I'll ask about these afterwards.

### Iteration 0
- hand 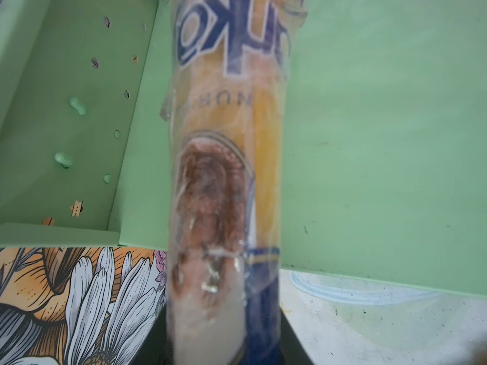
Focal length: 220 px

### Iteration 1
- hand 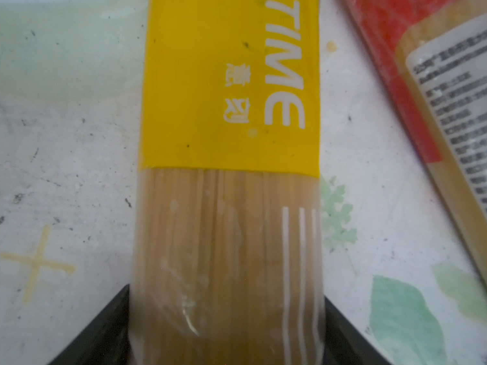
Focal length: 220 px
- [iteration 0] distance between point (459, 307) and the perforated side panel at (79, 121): 487 millimeters
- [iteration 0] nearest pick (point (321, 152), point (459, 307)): Point (321, 152)
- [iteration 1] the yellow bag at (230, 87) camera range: 80 millimeters
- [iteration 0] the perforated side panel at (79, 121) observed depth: 112 millimeters
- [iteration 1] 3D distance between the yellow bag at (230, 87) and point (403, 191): 104 millimeters
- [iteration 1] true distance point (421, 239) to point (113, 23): 192 millimeters
